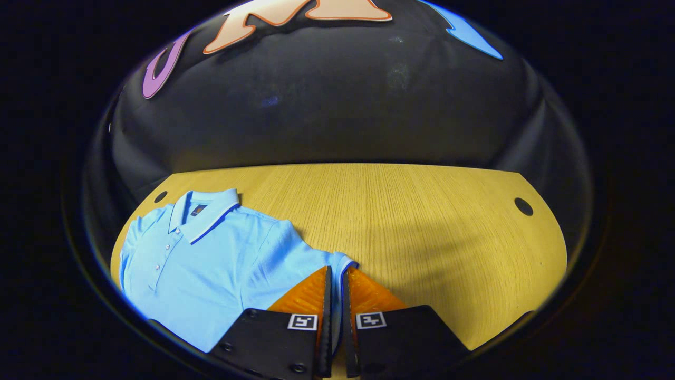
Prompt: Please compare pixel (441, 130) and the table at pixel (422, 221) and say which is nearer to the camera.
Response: The table at pixel (422, 221).

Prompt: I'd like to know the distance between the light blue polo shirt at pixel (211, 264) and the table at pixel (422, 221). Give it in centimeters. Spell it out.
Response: Twenty-six centimetres.

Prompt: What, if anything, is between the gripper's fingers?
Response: The sleeve of a light blue shirt

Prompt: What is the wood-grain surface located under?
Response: A light blue polo shirt

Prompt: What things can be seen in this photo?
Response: A light blue polo shirt, a wooden table, a black gripper with orange fingers, and colourful letters on a dark backdrop.

